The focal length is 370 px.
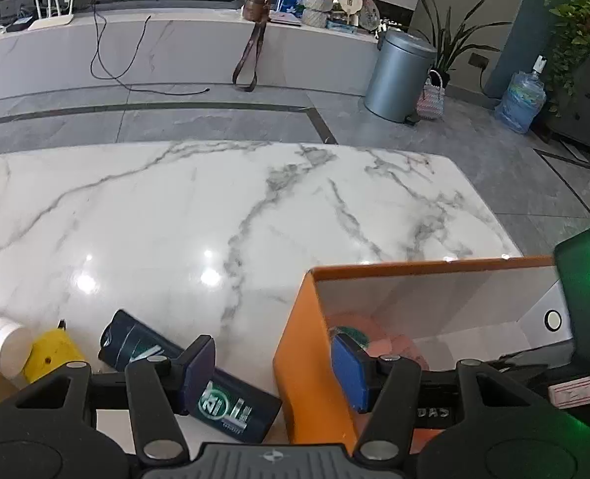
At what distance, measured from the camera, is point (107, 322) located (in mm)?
269

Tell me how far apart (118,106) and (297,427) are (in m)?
1.42

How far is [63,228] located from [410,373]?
35.5 centimetres

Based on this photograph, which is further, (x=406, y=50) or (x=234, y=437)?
(x=406, y=50)

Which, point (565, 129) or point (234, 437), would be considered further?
point (565, 129)

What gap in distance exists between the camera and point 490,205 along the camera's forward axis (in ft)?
4.39

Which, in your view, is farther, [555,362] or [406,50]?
[406,50]

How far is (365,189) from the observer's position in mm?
471

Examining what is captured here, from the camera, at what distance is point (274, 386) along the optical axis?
10.54 inches

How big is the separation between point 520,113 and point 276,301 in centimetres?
249.2

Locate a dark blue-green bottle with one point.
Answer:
(236, 407)

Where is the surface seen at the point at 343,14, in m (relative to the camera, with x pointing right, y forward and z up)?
(0.248, 1.530, 1.086)

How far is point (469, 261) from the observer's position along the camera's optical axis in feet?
0.77

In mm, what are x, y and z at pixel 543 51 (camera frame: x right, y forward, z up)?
(1777, 1910, 1343)

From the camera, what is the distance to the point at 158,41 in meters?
1.30

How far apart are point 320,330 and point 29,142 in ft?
4.41

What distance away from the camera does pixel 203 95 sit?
143.2 cm

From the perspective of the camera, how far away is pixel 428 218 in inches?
18.18
